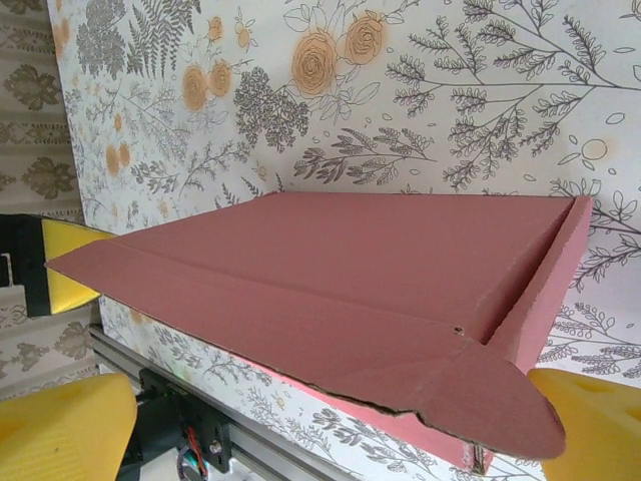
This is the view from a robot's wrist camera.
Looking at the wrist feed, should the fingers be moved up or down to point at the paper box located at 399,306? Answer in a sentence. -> In the camera picture, the jaws need to travel toward the paper box located at 399,306 by going up.
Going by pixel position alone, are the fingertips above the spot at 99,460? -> Yes.
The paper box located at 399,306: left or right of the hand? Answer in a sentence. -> Horizontally, the paper box located at 399,306 is offset from the gripper to the right.
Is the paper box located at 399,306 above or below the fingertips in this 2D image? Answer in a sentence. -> The paper box located at 399,306 appears above the fingertips in the 2D image.
